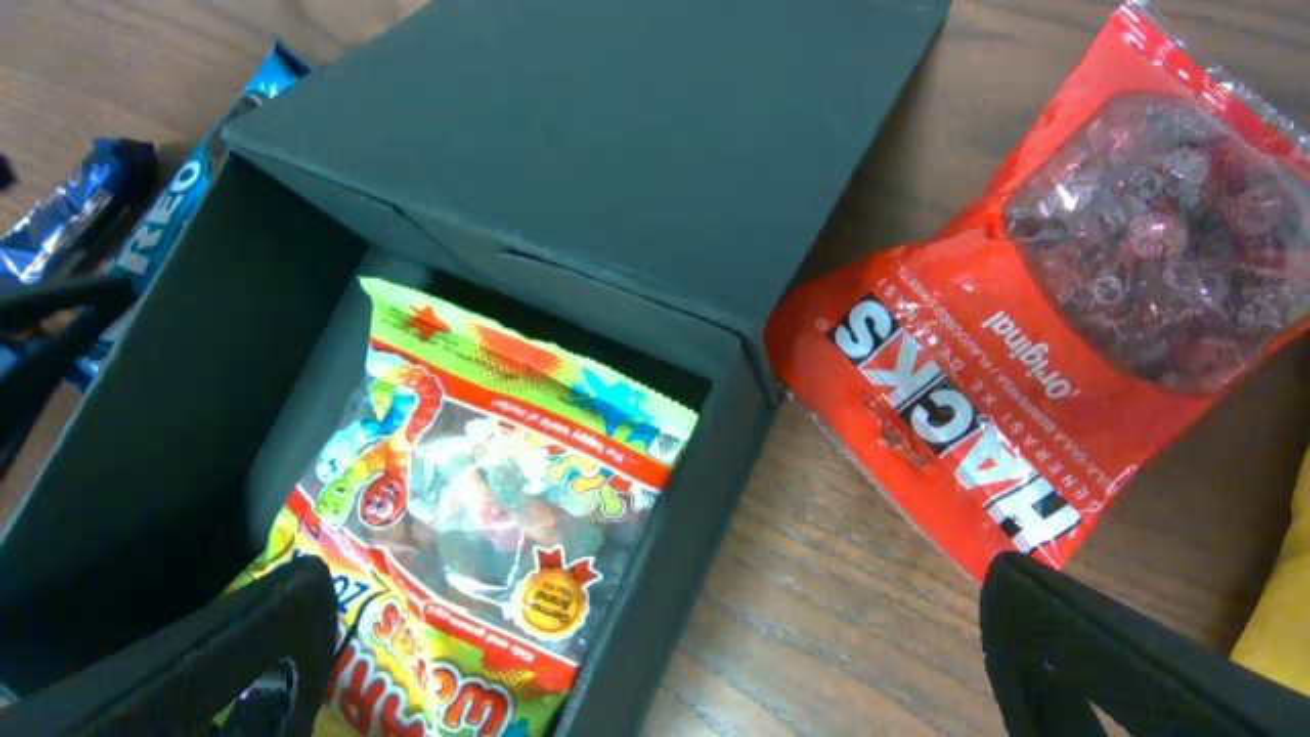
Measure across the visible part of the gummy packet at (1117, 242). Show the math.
Real span ≈ 16.2 cm
Edge pixels: (874, 481), (1262, 102)
Span in the image = √((1262 − 874)² + (481 − 102)²) = 542 px
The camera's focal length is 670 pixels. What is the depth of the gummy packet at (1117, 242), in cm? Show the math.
Depth = focal length × real span ÷ span in the image = 670 × 16.2 ÷ 542 = 20.0 cm
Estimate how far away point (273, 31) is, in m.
0.357
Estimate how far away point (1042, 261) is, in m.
0.188
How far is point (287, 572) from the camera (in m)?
0.087
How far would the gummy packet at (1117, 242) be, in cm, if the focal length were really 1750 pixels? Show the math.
Depth = focal length × real span ÷ span in the image = 1750 × 16.2 ÷ 542 = 52.3 cm
